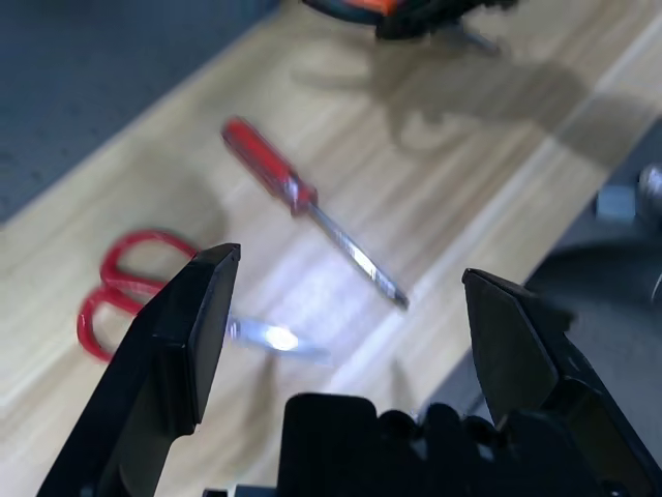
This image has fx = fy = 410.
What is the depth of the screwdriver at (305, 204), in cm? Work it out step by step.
Physical size ≈ 18.5 cm
Edge pixels: (226, 122), (405, 308)
Size in the image = √((405 - 226)² + (308 - 122)²) = 258 px
Distance = focal length × physical size / size in the image = 410 × 18.5 / 258 = 29.4 cm
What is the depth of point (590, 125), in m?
0.300
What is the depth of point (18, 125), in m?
0.234
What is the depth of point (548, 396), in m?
0.079
